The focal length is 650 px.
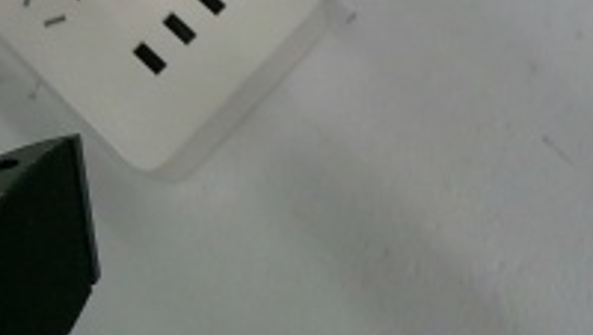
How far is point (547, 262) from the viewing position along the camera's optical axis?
223 millimetres

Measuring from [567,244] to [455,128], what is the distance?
0.056 meters

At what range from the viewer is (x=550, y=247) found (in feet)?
0.733

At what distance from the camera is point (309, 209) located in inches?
9.14

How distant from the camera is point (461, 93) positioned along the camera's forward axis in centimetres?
23.3

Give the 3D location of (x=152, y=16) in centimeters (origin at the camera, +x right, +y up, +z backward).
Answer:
(-4.8, 5.1, -21.6)

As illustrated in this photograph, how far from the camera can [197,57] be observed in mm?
213

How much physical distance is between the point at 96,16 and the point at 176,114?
0.045m

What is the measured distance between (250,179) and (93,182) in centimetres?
5.8

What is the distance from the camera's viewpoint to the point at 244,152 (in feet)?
0.776

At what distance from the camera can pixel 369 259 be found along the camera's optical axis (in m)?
0.228

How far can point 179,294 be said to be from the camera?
0.761 ft

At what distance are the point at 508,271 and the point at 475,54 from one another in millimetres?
79

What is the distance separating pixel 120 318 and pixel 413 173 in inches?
4.53

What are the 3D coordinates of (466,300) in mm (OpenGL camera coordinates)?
(59, -46, -223)

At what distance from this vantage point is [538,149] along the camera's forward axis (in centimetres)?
22.8

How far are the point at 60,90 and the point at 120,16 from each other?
31mm

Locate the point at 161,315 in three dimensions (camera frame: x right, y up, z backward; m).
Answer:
(-0.046, -0.051, -0.231)
